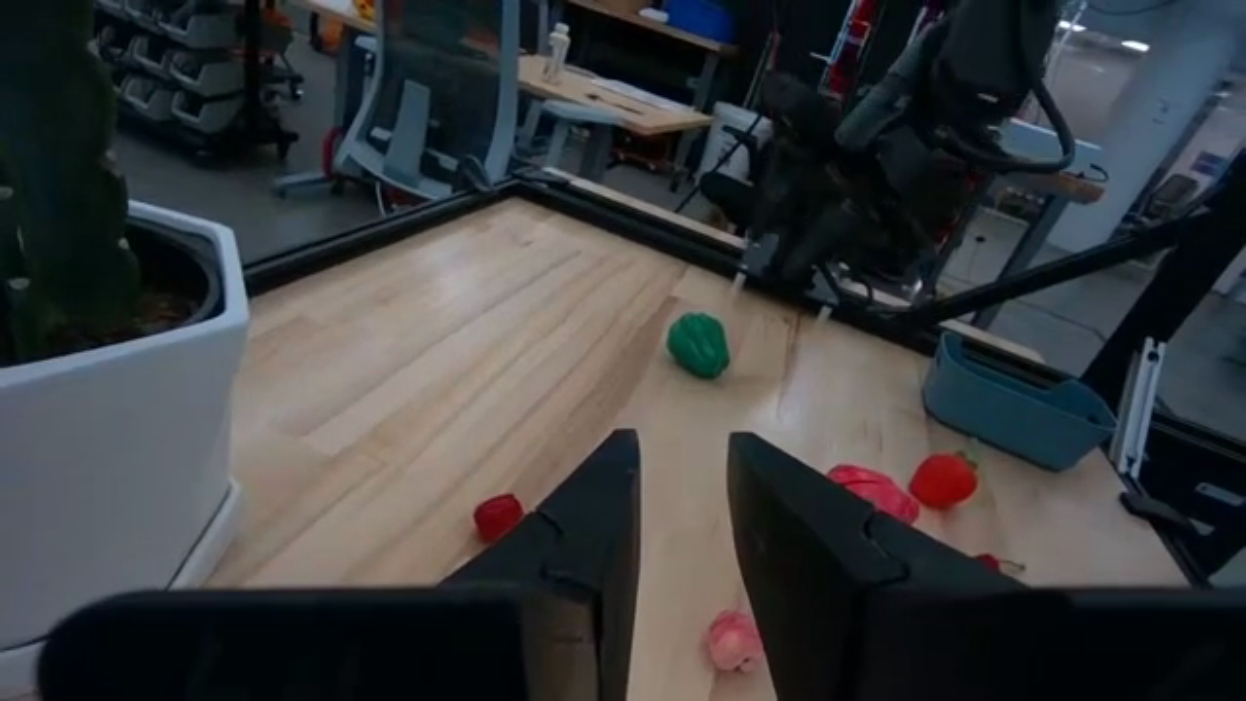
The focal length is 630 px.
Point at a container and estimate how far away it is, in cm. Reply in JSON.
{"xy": [1044, 425], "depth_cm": 56.3}
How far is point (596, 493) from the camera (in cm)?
8.0
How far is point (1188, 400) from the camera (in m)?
3.038
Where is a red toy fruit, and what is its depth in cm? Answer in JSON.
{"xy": [945, 478], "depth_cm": 46.5}
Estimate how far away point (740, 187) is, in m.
3.115
